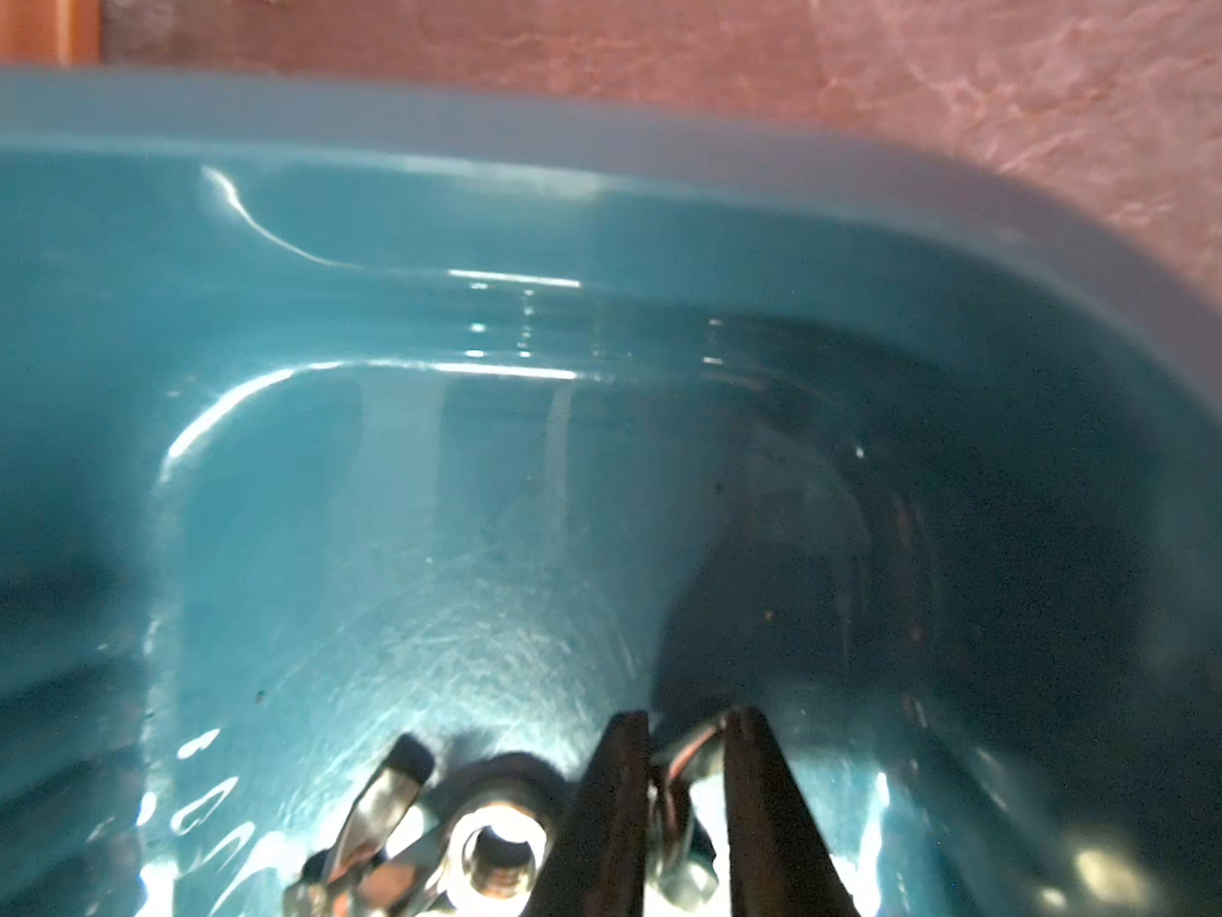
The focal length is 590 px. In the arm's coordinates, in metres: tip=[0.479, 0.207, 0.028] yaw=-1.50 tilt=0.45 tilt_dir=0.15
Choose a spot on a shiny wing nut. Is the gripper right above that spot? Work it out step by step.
Shiny wing nut: pixel (678, 861)
Where the gripper would land: (683, 726)
Offset right in the picture ~ 0.000 m
Offset up in the picture ~ -0.021 m
Picture right, in the arm's axes = (cos(yaw), sin(yaw)) = (cos(-1.50), sin(-1.50)) = (0.071, -0.997)
Picture up, in the arm's axes = (-sin(yaw), cos(yaw)) = (0.997, 0.071)
Move = offset right * picture right + offset up * picture up = 0.000 * (0.071, -0.997) + (-0.021) * (0.997, 0.071) = (-0.021, -0.001) m
Goal = tip + move = (0.479, 0.207) + (-0.021, -0.001) = (0.458, 0.206) m
Length of the move = sqrt((-0.021)**2 + (-0.001)**2) = 0.021 m
Lined up (within 0.02 m)? 0.021 >= 0.02, so no
